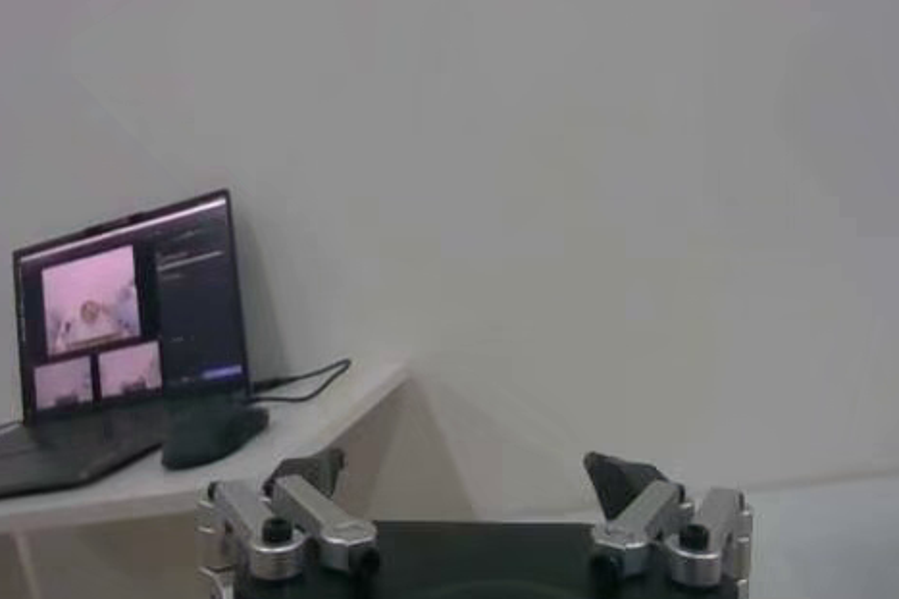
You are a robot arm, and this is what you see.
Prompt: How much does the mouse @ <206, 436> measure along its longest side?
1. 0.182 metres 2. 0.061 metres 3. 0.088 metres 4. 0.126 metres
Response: 3. 0.088 metres

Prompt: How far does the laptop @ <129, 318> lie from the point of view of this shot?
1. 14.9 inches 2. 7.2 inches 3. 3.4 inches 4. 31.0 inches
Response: 4. 31.0 inches

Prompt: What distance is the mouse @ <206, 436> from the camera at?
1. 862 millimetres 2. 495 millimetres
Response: 2. 495 millimetres

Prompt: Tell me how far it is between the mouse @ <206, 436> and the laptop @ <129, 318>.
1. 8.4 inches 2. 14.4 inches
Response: 2. 14.4 inches

